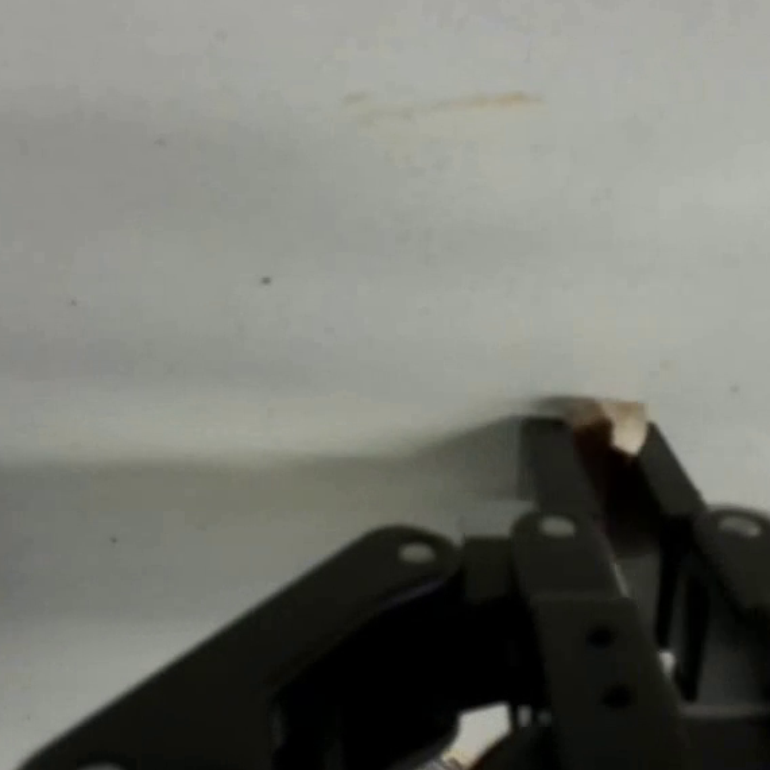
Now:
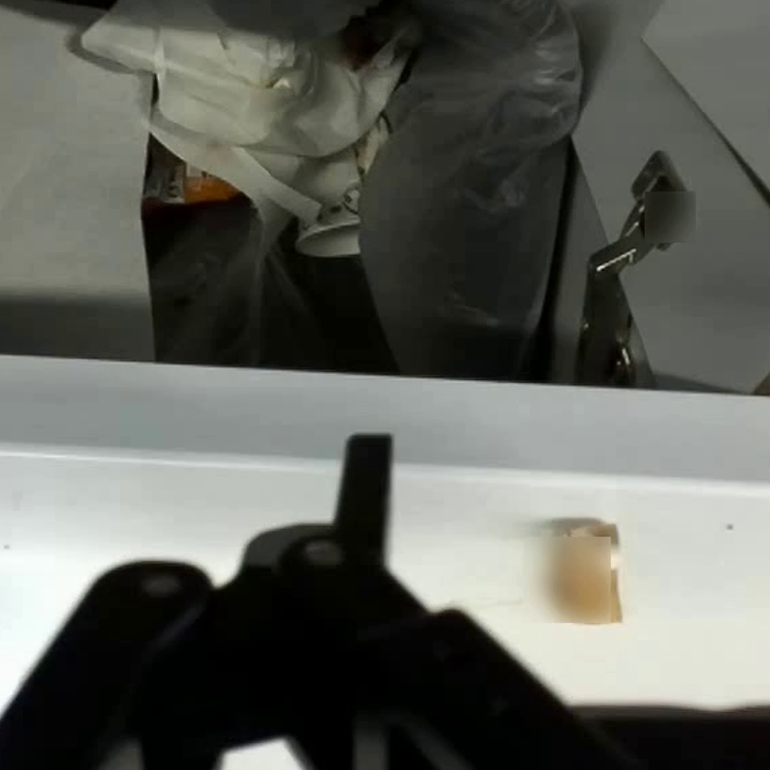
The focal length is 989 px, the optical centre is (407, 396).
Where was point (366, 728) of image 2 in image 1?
on the gripper
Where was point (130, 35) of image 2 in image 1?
out of view
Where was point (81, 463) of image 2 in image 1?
out of view
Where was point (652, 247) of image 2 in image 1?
out of view
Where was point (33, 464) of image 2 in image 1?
out of view
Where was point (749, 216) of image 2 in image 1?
out of view
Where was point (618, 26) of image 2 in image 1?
out of view
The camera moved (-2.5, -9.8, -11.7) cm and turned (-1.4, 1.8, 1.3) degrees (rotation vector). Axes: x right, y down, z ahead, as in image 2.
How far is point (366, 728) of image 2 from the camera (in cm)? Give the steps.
Same point in image 1: it moves with the camera, so can't triangulate
Estimated depth: about 10.0 cm
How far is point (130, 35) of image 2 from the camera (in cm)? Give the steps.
Same point in image 1: out of view, so can't triangulate
Estimated depth: about 61.2 cm
